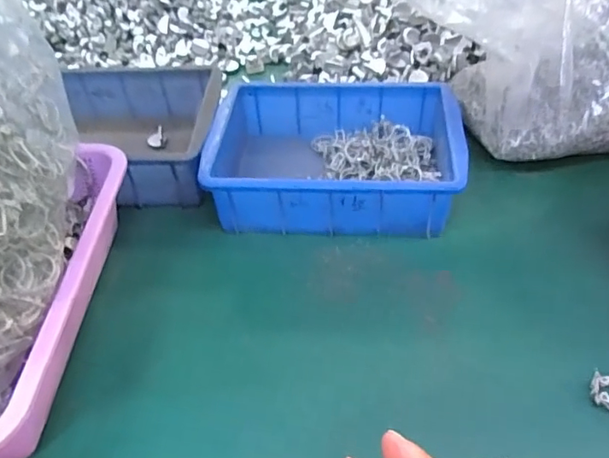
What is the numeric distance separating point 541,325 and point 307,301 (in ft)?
0.637

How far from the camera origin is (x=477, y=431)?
13.99 inches

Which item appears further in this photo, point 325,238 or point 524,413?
point 325,238

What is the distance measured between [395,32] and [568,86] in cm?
25.3

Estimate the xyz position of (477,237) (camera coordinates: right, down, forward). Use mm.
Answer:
(166, 8, 485)

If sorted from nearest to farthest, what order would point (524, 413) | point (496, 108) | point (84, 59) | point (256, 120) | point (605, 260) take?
point (524, 413), point (605, 260), point (496, 108), point (256, 120), point (84, 59)

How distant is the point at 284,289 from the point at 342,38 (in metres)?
0.399

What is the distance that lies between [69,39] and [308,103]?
1.222 ft

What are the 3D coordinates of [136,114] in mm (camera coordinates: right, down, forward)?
(-206, -140, 647)

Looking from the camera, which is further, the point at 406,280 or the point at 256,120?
the point at 256,120

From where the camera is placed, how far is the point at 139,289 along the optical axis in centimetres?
47.0

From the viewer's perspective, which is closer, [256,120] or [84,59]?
[256,120]

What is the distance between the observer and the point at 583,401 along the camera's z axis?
1.199 feet

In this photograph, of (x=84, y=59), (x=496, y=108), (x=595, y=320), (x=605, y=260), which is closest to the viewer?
(x=595, y=320)

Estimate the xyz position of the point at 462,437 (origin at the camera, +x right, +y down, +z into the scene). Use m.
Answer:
(0.112, 0.148, 0.353)

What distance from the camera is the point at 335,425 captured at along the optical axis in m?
0.369

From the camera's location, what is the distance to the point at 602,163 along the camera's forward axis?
1.779 ft

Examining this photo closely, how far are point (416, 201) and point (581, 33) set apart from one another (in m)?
0.264

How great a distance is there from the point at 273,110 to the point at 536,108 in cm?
28.4

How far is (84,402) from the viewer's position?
0.395 metres

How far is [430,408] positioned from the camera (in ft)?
1.219

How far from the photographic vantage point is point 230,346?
1.371ft

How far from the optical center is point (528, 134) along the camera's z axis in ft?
1.717
